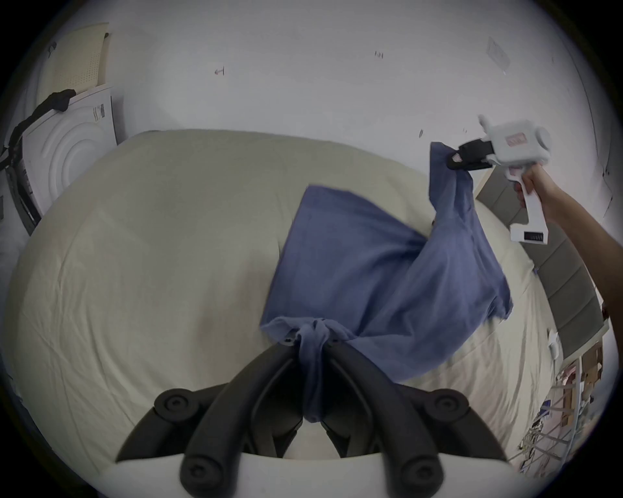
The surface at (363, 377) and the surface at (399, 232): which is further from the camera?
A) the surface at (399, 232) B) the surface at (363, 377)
A)
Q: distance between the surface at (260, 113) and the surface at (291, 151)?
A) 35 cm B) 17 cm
A)
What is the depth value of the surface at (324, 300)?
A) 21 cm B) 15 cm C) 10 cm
A)
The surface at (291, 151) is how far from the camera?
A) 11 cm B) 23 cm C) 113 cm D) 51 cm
D)
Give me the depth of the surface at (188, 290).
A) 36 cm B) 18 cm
B)
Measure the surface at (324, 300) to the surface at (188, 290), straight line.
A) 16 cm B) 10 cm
A)
